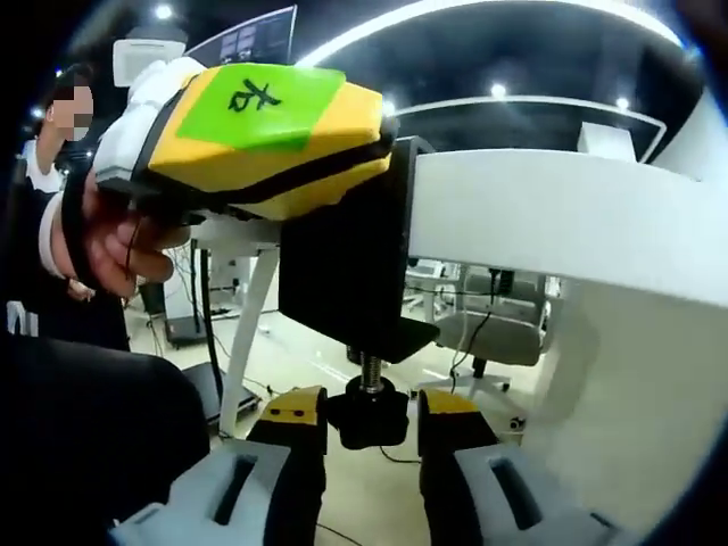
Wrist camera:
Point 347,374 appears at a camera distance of 1.27 metres.
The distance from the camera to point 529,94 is 1.77 metres.
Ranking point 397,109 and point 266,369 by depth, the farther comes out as point 397,109.
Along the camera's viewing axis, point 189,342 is 1.24 metres out.
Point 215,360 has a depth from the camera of 0.80 metres.
